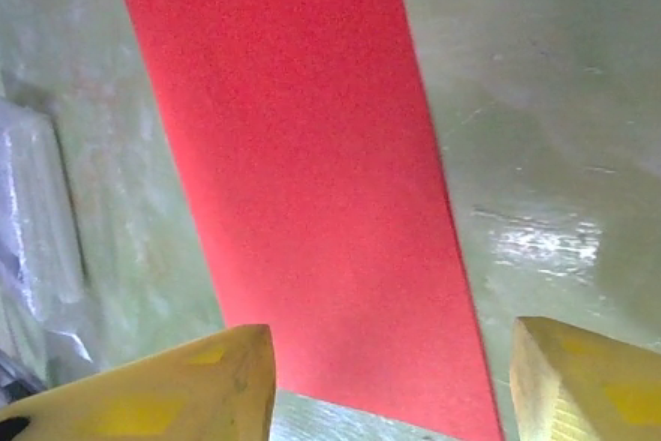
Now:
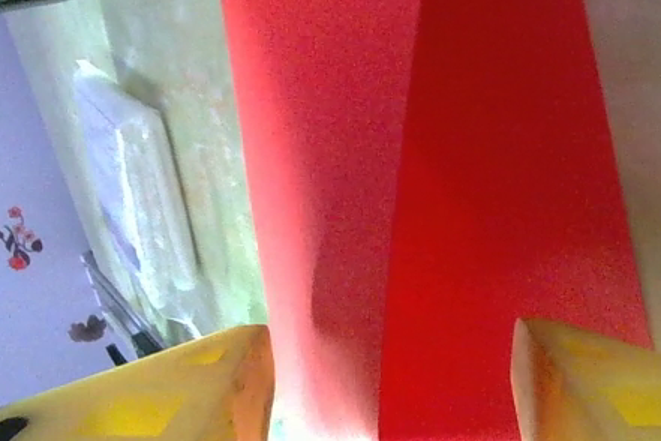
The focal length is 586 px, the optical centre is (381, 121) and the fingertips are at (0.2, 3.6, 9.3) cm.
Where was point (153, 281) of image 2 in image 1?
[36, 292]
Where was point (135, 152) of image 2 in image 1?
[23, 155]
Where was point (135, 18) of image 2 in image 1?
[28, 28]
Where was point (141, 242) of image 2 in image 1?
[25, 250]
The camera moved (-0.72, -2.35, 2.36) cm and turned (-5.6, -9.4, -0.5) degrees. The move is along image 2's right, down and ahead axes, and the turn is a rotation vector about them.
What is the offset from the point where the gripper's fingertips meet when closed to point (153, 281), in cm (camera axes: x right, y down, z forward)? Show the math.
Match in image 1: (36, 292)
Lens distortion: small
Without the rotation = (36, 292) rotated by (5.6, 9.4, 0.5) degrees = (160, 219)
Disparity in y = 219 - 281 = -62 px
Pixels from centre = 219 - 121 = 98 px
Depth = (focal length * move down - pixels from centre * move ahead) / disparity = (586 * (-2.35) - 98 * 2.36) / (-62) = (-1377.1 - 231.28) / (-62) = -1608.38 / (-62) = 25.9 cm
Right of the camera = (x - centre x) * depth / focal length = (153 - 381) * 25.9 / 586 = -10.1 cm
Down from the camera = (y - centre y) * depth / focal length = (281 - 121) * 25.9 / 586 = 7.1 cm
Offset = (right, down, depth) - fingertips = (-10.1, 7.1, 25.9) - (0.2, 3.6, 9.3) = (-10.3, 3.5, 16.6) cm
Between the fingers? no
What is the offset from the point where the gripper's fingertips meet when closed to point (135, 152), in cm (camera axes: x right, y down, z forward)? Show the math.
Match in image 1: (23, 155)
Lens distortion: small
Without the rotation = (23, 155) rotated by (5.6, 9.4, 0.5) degrees = (144, 95)
Disparity in y = 95 - 152 = -57 px
Pixels from centre = 95 - 121 = -26 px
Depth = (focal length * move down - pixels from centre * move ahead) / disparity = (586 * (-2.35) - (-26) * 2.36) / (-57) = (-1377.1 - (-61.36)) / (-57) = -1315.74 / (-57) = 23.1 cm
Right of the camera = (x - centre x) * depth / focal length = (135 - 381) * 23.1 / 586 = -9.7 cm
Down from the camera = (y - centre y) * depth / focal length = (152 - 121) * 23.1 / 586 = 1.2 cm
Offset = (right, down, depth) - fingertips = (-9.7, 1.2, 23.1) - (0.2, 3.6, 9.3) = (-9.9, -2.4, 13.8) cm
Between the fingers? no
